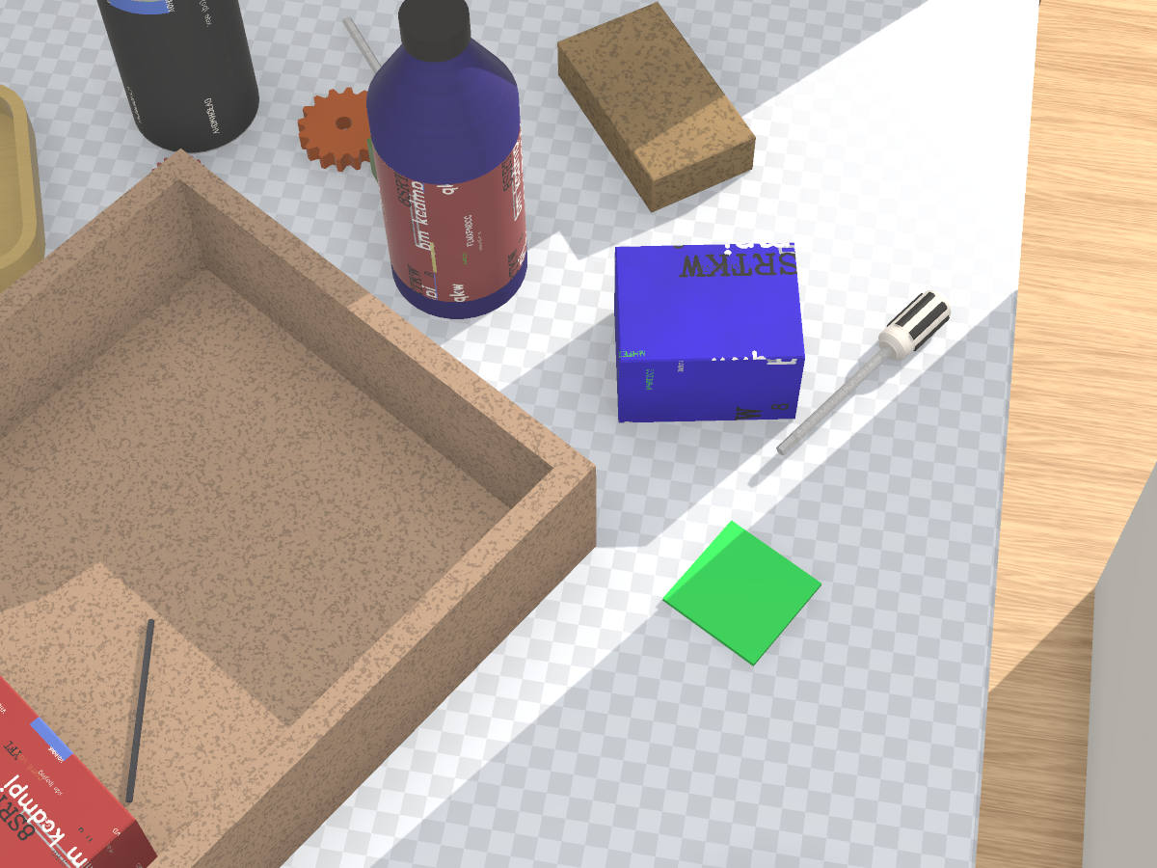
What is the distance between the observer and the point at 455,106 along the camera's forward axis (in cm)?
85.6

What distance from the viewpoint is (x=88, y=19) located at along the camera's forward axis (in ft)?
3.53

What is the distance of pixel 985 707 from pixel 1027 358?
3.657 ft

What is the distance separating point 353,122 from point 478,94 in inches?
7.13

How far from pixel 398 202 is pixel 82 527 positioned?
209 mm

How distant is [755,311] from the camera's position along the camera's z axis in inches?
35.80

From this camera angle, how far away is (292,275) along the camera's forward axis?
35.75 inches

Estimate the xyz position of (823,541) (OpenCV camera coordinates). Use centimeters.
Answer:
(11.2, 4.9, 91.1)

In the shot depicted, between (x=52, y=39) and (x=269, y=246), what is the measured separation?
0.822ft

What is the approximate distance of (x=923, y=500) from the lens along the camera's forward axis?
921 mm

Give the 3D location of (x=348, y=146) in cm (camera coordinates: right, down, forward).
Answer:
(-11.8, -14.7, 101.7)

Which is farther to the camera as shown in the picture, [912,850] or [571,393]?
[571,393]

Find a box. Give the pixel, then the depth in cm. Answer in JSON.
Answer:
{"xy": [656, 106], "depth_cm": 100.6}

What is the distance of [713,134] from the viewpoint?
99.6cm

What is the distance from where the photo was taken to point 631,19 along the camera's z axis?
1035 mm

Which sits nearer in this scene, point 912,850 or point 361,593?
point 912,850

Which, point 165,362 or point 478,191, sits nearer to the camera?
point 478,191

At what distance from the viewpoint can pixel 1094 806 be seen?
1662 mm
